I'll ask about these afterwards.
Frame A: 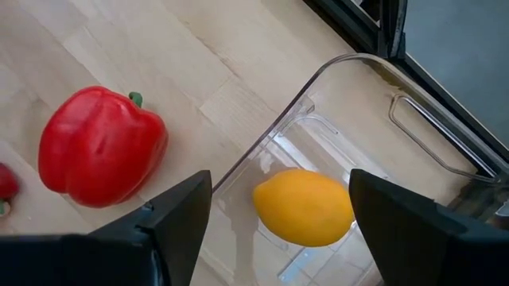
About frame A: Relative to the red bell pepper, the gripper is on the right.
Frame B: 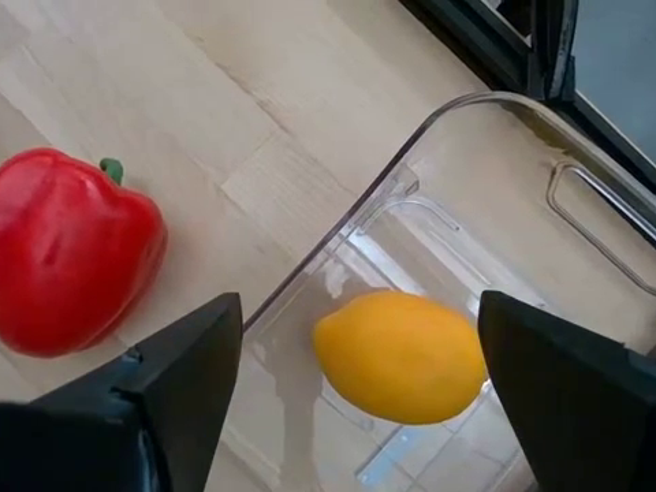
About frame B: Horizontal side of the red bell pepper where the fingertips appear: right
